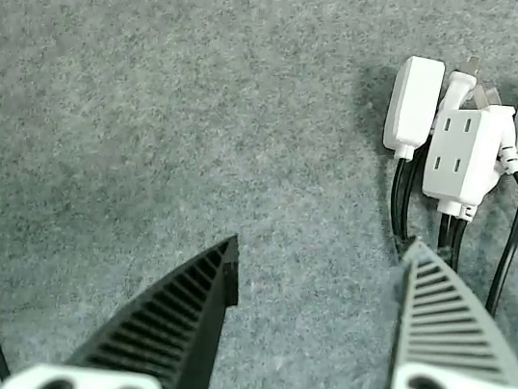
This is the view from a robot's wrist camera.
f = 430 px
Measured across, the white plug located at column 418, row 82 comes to 2 centimetres.
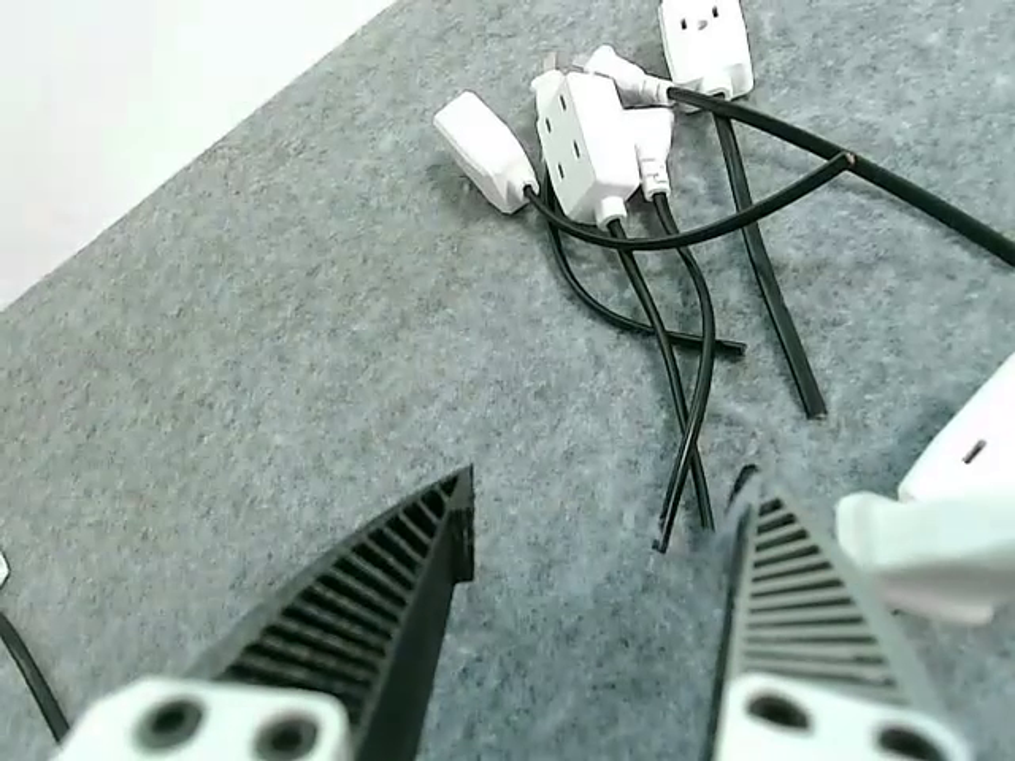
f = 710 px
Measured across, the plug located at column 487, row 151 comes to 2 centimetres.
